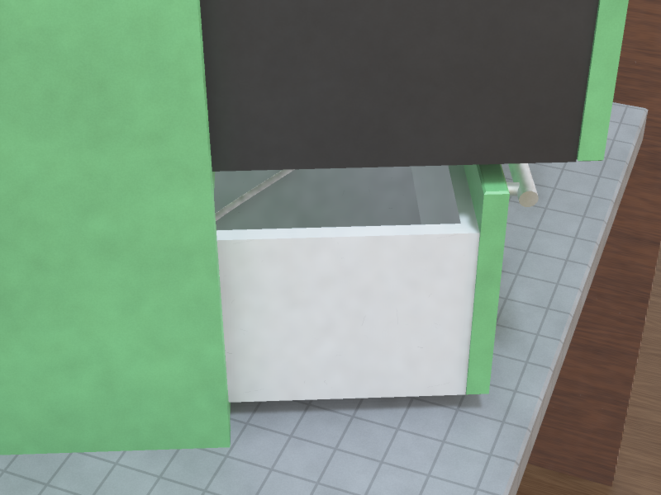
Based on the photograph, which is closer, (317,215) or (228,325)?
(228,325)

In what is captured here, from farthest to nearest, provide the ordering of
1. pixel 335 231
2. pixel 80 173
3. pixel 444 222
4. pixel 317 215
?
pixel 317 215, pixel 444 222, pixel 335 231, pixel 80 173

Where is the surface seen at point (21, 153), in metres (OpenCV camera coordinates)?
(-0.132, -0.040, 0.523)

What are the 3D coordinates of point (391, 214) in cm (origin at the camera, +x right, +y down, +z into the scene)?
(3.8, -2.1, 77.5)

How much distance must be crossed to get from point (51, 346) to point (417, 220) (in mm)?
270

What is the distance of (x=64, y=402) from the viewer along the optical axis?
2.003 ft

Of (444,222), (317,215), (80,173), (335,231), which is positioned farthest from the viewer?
(317,215)

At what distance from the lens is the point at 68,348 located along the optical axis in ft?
1.934

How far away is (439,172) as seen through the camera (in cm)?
66.9

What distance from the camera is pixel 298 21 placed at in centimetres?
51.3

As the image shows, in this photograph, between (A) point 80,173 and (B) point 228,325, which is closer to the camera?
(A) point 80,173

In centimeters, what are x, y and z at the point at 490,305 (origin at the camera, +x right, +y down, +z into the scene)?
(8.0, 2.9, 60.9)

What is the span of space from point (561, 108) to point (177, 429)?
0.826 ft

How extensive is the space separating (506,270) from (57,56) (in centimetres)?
35.1

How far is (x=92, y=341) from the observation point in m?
0.588

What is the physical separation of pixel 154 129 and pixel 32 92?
52 mm

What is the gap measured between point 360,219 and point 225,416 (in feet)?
0.643

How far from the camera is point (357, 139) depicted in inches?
21.65

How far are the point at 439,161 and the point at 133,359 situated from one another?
177mm

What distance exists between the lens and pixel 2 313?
575 millimetres

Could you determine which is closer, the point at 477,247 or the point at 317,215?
the point at 477,247

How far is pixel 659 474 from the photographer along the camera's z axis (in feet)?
5.362

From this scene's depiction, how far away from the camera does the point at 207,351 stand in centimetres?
59.4
